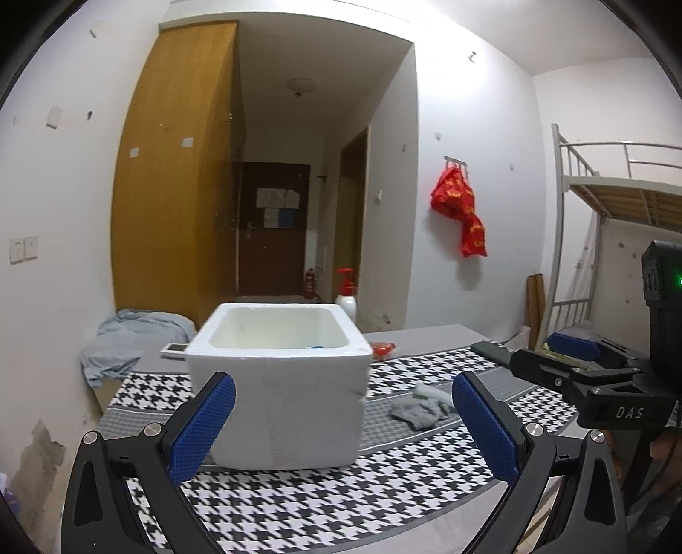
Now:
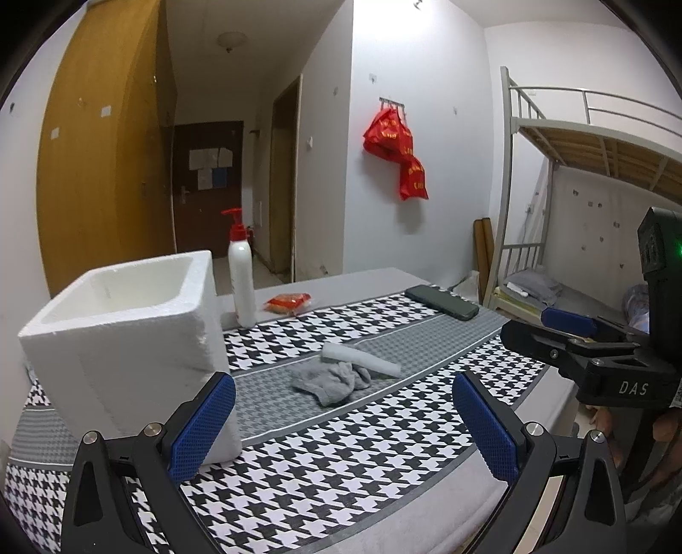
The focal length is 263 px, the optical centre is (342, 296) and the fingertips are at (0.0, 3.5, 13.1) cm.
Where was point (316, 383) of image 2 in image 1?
[410, 413]
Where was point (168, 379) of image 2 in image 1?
[340, 400]
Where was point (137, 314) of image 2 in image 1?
[324, 352]
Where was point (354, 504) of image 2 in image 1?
[440, 495]
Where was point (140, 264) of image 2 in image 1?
[277, 307]
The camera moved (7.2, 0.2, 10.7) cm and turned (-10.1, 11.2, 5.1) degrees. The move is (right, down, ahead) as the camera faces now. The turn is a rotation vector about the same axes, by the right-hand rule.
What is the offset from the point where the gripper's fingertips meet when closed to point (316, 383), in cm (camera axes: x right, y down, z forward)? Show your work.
Match in image 1: (410, 413)
Lens distortion: too large to triangulate
Depth ~ 30.1 cm
Right of the camera ~ -3.2 cm
Down from the camera ~ 10.4 cm
Offset = (right, down, depth) - fingertips = (-3.2, 10.4, 30.1) - (0.0, 3.5, 13.1) = (-3.2, 6.9, 17.0) cm
Between the fingers? no
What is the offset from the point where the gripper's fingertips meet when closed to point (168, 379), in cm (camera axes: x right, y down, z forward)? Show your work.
Match in image 1: (340, 400)
Lens distortion: too large to triangulate
Depth ~ 14.6 cm
Right of the camera ~ -12.0 cm
Down from the camera ~ 5.7 cm
Offset = (right, down, depth) - fingertips = (-12.0, 5.7, 14.6) - (0.0, 3.5, 13.1) = (-12.0, 2.2, 1.5) cm
Between the fingers? no
